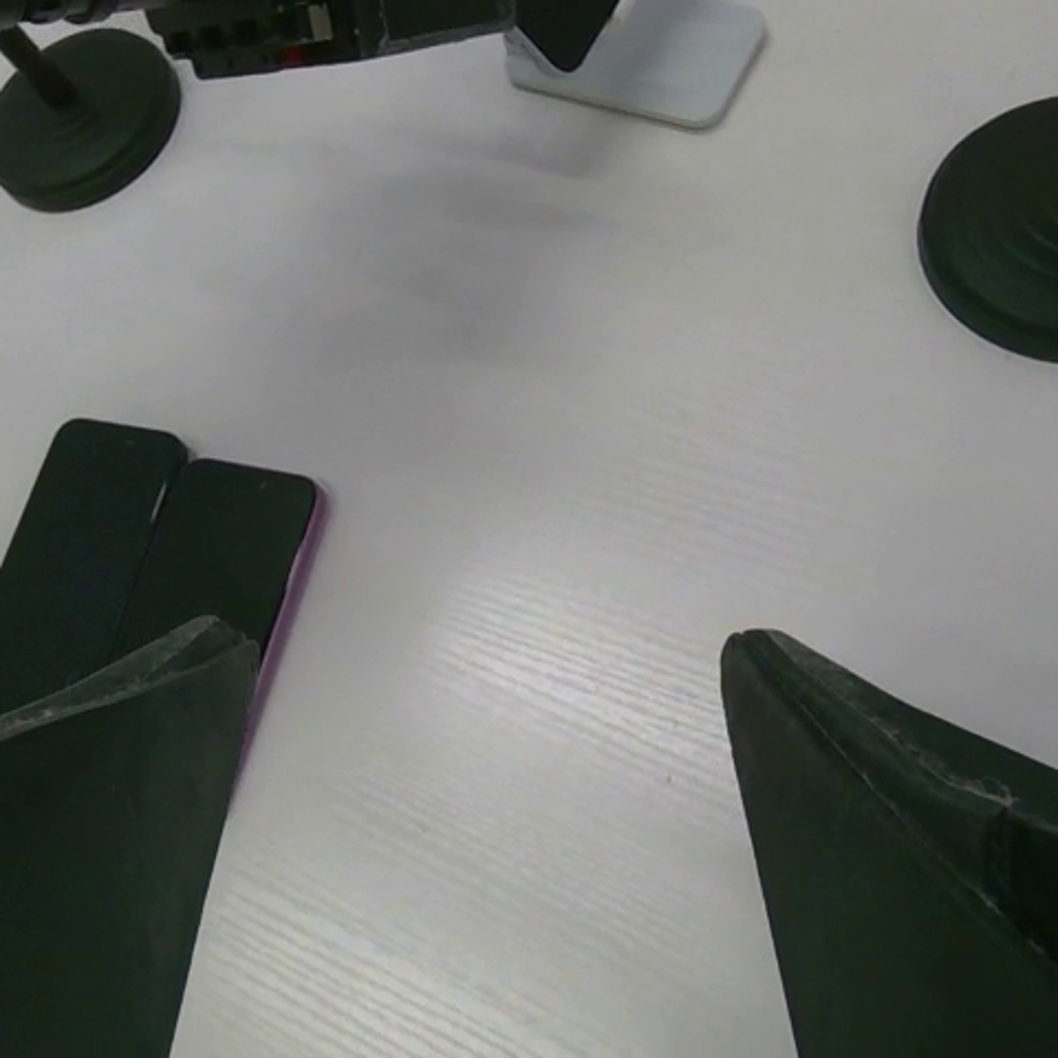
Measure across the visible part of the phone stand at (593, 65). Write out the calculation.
Real size ≈ 11.2 cm
Edge pixels: (508, 65), (750, 65)
Size in pixels = 750 - 508 = 242 px
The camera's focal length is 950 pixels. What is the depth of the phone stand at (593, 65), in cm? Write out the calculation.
Depth = focal length × real size / size in pixels = 950 × 11.2 / 242 = 44.0 cm
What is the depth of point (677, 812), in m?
0.324
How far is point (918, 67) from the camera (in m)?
0.403
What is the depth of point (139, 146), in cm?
48.7
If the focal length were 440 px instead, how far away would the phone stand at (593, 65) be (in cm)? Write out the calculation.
Depth = focal length × real size / size in pixels = 440 × 11.2 / 242 = 20.4 cm
